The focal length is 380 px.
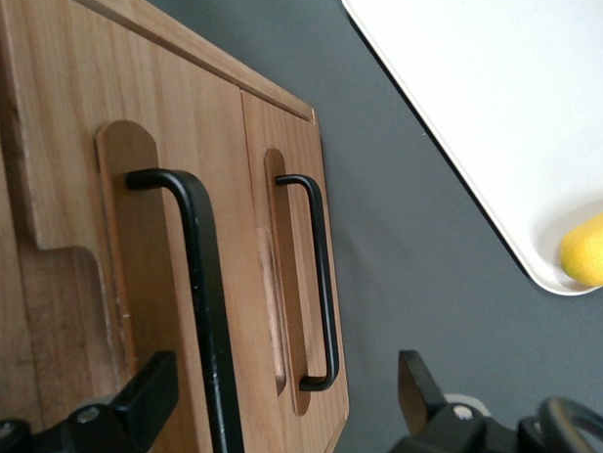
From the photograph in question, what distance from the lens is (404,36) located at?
362mm

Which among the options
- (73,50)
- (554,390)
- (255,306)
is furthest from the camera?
(554,390)

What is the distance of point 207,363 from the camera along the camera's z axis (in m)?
0.145

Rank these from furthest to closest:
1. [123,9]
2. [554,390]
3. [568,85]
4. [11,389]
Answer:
[554,390], [568,85], [123,9], [11,389]

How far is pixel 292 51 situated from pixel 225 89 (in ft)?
0.672

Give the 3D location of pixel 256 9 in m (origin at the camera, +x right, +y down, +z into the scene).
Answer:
(-0.050, -0.242, 0.418)

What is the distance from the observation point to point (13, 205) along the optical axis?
115mm

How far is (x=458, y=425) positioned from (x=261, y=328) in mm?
175

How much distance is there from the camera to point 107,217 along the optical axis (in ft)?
0.468

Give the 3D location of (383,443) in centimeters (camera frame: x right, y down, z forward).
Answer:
(9.3, 24.5, 41.9)

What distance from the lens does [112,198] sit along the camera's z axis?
143 millimetres

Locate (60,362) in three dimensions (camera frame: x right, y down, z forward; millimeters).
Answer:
(-79, 44, 123)

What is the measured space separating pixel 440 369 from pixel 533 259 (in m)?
0.145

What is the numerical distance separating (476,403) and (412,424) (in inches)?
12.73

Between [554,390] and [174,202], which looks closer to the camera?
[174,202]

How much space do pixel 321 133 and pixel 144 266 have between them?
0.292 meters

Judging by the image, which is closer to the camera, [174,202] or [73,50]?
[73,50]

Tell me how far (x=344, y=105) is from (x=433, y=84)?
0.090 meters

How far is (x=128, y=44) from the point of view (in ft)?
0.532

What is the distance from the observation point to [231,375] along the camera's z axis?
0.153 meters

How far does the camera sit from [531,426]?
0.296 ft

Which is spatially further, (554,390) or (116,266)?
(554,390)

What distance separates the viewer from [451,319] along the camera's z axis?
378 mm
